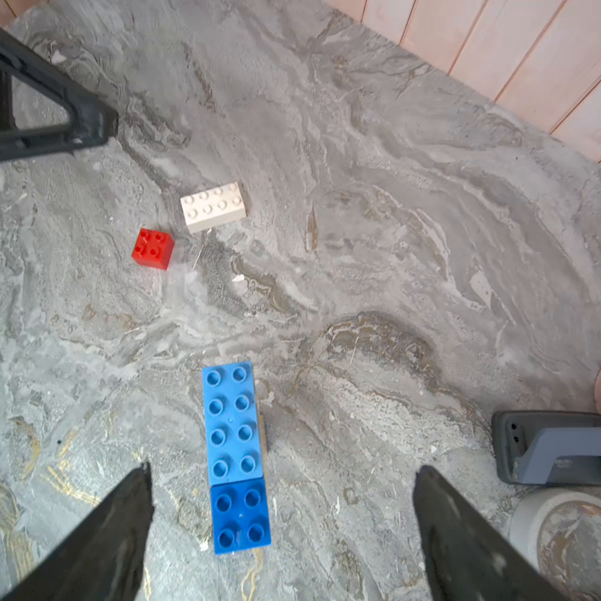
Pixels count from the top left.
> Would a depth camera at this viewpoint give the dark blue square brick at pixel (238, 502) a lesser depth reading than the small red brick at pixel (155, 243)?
Yes
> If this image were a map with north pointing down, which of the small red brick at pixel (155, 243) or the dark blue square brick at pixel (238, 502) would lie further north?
The dark blue square brick
